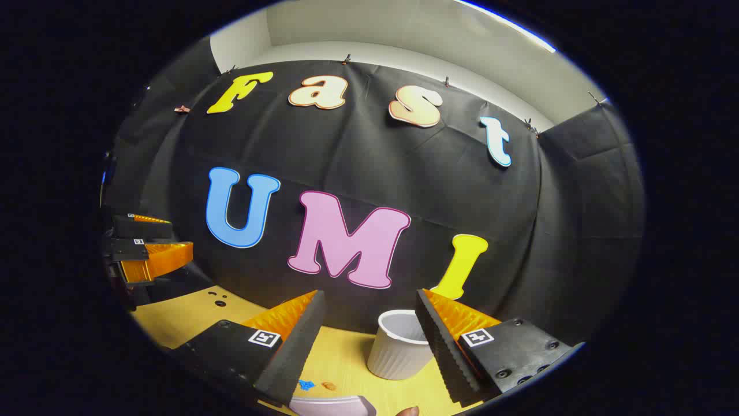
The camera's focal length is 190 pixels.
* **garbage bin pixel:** [398, 346]
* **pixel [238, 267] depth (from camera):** 521 mm
